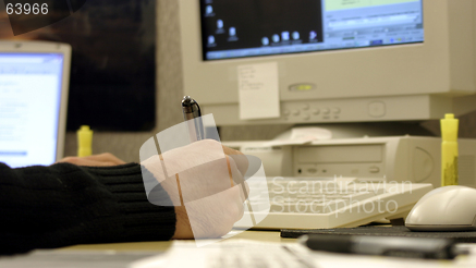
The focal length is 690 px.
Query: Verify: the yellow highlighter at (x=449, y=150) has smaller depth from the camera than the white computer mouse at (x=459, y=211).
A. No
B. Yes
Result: A
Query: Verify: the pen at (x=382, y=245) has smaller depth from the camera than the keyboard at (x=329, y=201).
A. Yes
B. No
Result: A
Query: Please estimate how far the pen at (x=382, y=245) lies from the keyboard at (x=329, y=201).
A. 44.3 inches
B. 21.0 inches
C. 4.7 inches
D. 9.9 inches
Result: D
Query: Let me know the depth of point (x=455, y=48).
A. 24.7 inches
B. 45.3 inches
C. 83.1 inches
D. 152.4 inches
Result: B
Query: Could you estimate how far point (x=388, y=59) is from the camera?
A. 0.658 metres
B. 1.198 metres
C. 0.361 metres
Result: B
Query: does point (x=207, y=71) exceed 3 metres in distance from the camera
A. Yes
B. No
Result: B
